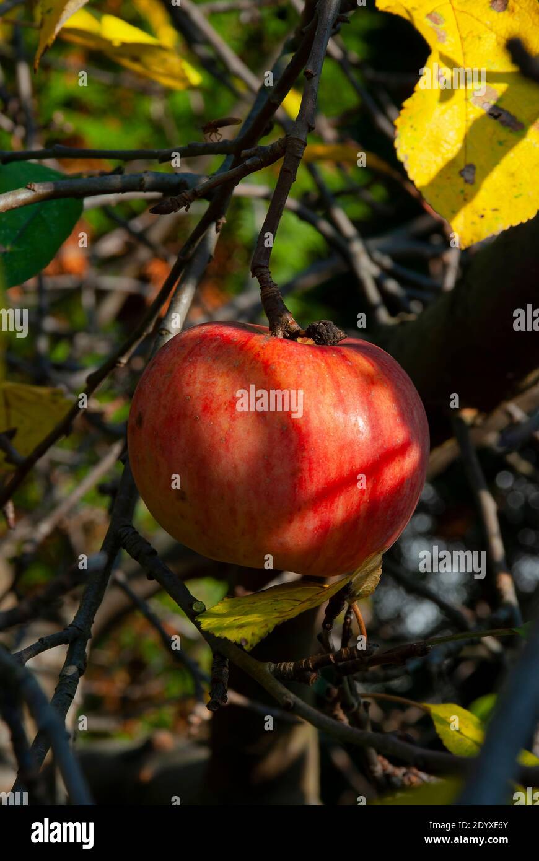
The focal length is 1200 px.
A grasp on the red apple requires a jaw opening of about 7.9 centimetres.
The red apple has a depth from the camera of 31.0 centimetres.
